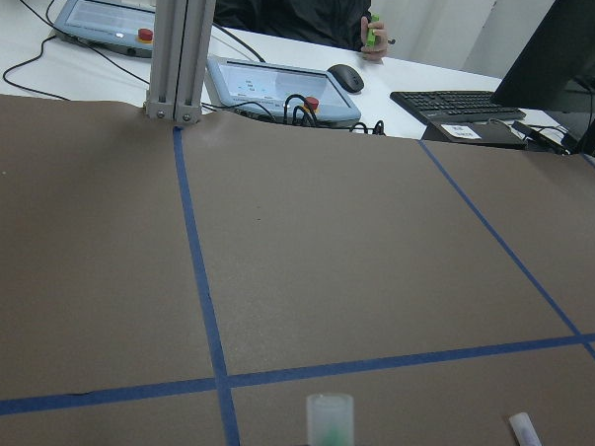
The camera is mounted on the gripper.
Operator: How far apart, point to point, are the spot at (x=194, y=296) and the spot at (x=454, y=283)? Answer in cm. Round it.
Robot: It's about 28 cm.
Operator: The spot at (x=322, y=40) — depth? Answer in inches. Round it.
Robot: It's about 59 in away.
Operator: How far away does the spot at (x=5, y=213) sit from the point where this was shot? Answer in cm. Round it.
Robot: Roughly 41 cm from the viewpoint.
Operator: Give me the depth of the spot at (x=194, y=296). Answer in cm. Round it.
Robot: It's roughly 40 cm from the lens.
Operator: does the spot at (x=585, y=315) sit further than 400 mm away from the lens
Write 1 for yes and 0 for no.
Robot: 1
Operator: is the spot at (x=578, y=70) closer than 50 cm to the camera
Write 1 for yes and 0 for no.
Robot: 0
